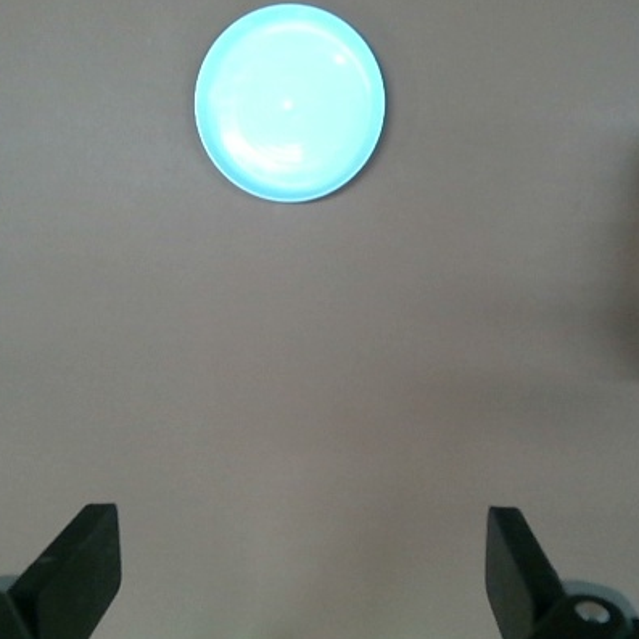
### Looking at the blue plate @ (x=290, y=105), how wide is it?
0.189 metres

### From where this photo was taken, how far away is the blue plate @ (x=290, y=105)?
0.617 metres

